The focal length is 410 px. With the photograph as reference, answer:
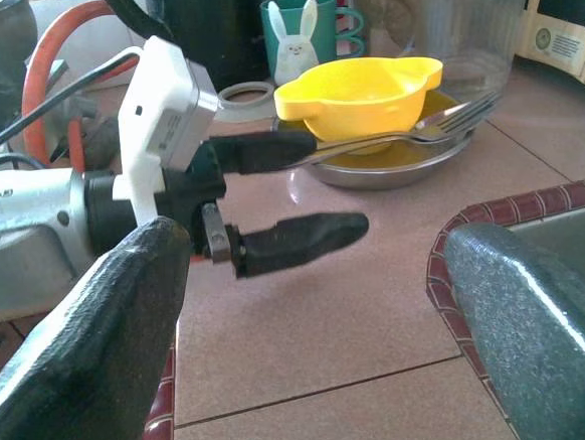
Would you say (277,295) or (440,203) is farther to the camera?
(440,203)

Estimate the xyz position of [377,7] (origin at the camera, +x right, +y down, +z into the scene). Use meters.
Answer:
(0.089, -0.223, 0.416)

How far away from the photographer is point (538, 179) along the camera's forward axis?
0.985ft

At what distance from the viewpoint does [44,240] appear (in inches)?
7.07

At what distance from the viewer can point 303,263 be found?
0.204 metres

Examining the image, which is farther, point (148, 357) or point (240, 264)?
point (240, 264)

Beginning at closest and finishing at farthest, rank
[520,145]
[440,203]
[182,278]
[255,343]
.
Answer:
1. [182,278]
2. [255,343]
3. [440,203]
4. [520,145]

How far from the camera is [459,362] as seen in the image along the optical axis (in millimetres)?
197

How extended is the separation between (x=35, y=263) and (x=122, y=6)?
1.135ft

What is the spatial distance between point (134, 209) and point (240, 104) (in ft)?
0.911

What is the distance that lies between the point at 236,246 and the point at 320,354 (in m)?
0.072

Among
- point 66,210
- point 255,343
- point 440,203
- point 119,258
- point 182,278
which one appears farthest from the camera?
point 440,203

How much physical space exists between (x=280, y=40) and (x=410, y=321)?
32.7 cm

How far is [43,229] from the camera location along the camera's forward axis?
17.8cm

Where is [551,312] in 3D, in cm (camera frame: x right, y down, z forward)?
(4.1, 1.5, 6.5)

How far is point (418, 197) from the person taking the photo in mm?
297

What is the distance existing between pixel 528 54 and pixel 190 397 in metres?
0.450

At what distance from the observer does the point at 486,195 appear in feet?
0.959

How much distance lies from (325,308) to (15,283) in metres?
0.154

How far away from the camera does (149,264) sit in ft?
0.248

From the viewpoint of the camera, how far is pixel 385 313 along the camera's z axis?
0.731 ft

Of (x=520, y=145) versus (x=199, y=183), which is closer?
(x=199, y=183)

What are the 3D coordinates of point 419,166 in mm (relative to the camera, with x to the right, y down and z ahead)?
(87, -37, 277)
